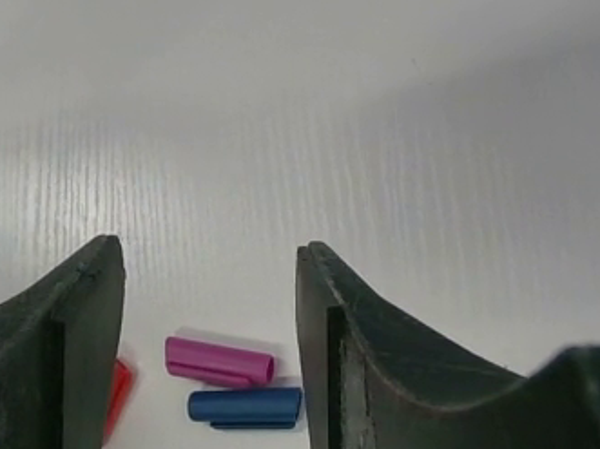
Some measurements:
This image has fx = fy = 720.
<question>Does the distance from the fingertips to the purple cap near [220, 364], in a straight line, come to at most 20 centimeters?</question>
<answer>Yes</answer>
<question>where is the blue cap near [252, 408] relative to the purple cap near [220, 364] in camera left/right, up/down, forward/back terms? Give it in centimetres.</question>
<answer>Right by 1.2 centimeters, down by 1.3 centimeters, back by 0.8 centimeters</answer>
